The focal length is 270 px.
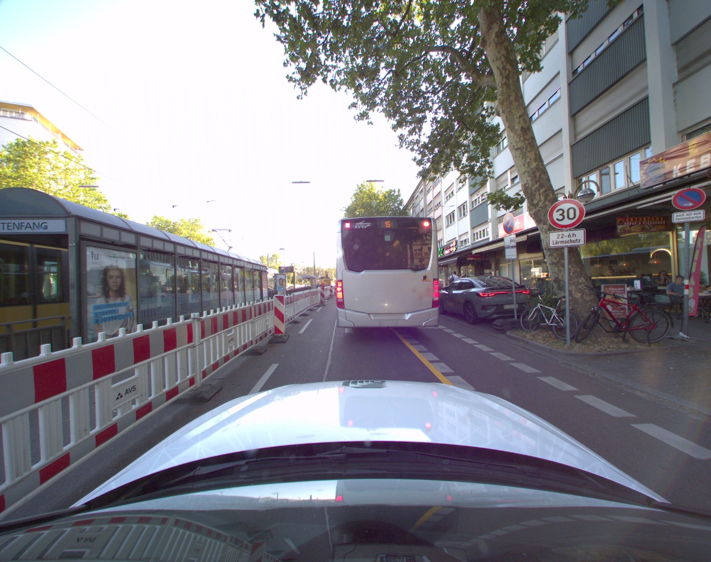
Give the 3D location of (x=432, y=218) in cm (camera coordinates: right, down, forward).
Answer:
(178, -148, 653)

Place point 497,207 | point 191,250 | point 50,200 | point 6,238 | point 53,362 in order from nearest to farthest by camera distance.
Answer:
1. point 53,362
2. point 50,200
3. point 6,238
4. point 497,207
5. point 191,250

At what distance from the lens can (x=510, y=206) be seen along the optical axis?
713 centimetres

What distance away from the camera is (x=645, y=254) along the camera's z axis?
15.2 metres

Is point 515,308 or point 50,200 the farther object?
point 515,308

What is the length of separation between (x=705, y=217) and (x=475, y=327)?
7204 millimetres

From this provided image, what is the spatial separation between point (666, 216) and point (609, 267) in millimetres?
8884

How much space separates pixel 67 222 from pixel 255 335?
374 cm

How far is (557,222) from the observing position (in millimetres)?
5445

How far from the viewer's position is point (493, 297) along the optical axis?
27.3ft

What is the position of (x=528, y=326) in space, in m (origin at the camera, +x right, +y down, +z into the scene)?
(4.67, 1.28, 7.38)

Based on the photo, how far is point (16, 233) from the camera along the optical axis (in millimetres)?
4501

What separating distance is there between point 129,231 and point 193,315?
3739 millimetres

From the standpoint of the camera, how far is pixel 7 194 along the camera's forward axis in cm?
446

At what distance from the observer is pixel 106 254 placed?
5131 millimetres

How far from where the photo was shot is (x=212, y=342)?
405 centimetres

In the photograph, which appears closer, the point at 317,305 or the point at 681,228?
the point at 681,228

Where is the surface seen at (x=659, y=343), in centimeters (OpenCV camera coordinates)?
(586, 123, 522)

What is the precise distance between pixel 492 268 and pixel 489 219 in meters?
3.56

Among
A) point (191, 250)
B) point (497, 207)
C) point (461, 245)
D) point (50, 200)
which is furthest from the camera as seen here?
point (461, 245)

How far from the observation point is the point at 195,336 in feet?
11.7

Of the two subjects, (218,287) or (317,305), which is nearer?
(218,287)

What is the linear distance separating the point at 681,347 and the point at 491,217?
51.3 ft
